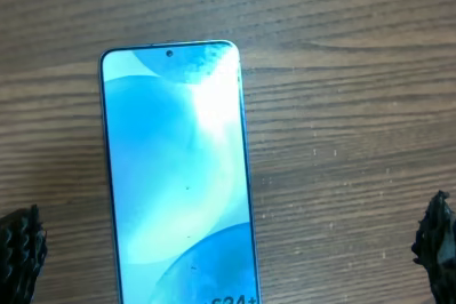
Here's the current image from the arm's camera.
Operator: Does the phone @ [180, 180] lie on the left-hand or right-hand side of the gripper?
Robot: I'd say left.
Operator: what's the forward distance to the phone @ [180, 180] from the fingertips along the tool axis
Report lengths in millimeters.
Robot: 92 millimeters or so.
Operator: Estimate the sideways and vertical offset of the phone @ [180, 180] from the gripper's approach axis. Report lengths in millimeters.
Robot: You'd move 21 millimeters left and 57 millimeters down.
